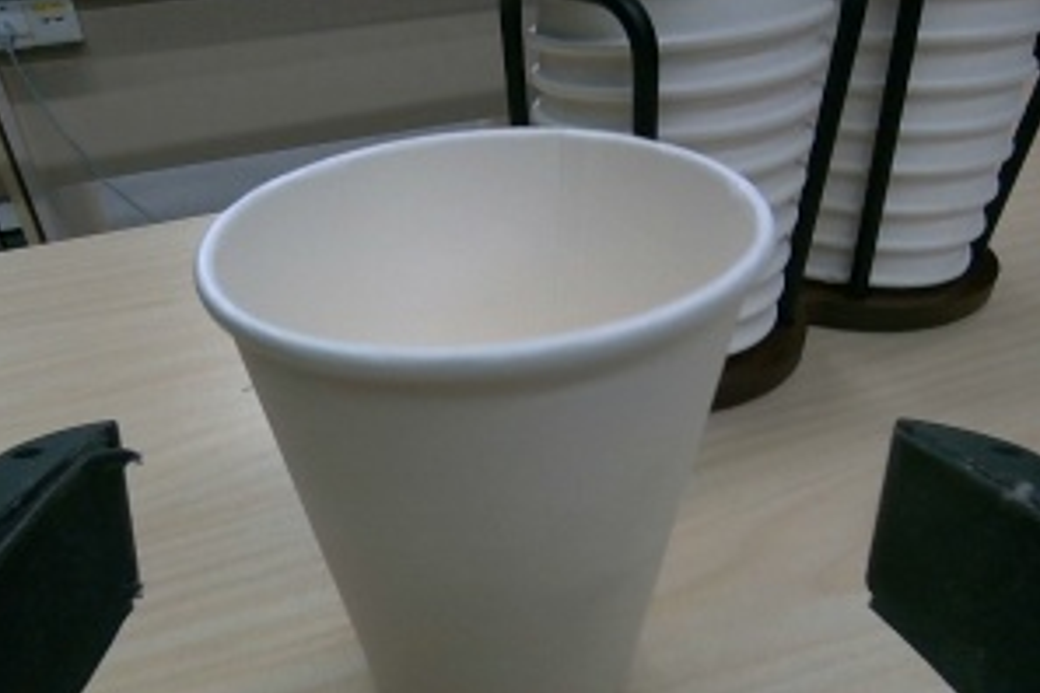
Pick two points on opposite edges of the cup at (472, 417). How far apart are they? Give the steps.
Actual size ≈ 7.3 cm
Edge pixels: (232, 337), (684, 488)
Apparent size = √((684 - 232)² + (488 - 337)²) = 477 px
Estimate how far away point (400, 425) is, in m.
0.10
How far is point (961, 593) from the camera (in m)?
0.07
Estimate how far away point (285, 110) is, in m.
1.49
